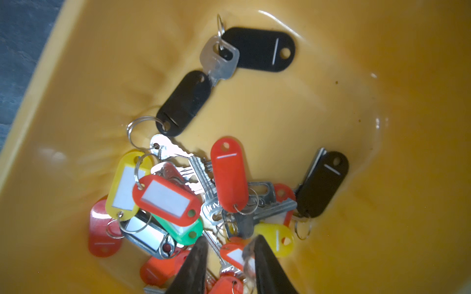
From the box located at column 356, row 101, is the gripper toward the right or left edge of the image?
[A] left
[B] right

[A] left

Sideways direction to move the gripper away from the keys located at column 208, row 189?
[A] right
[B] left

[A] right

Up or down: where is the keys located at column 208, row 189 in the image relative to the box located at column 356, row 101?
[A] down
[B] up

[A] down

